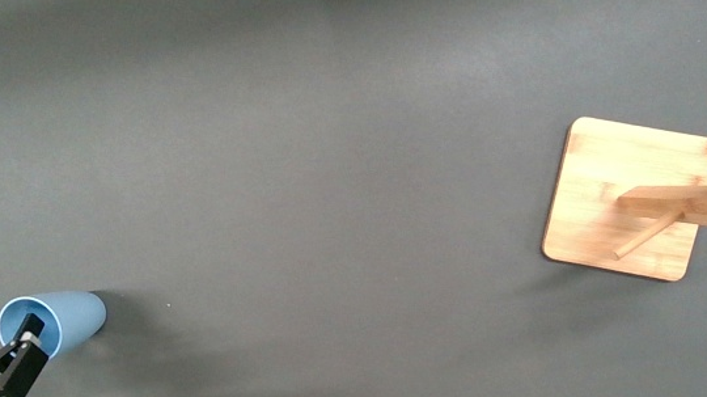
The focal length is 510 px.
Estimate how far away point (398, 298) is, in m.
0.619
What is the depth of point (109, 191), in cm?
63.9
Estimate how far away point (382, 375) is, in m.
0.635
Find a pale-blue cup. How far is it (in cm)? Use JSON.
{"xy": [73, 315], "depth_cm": 58.8}
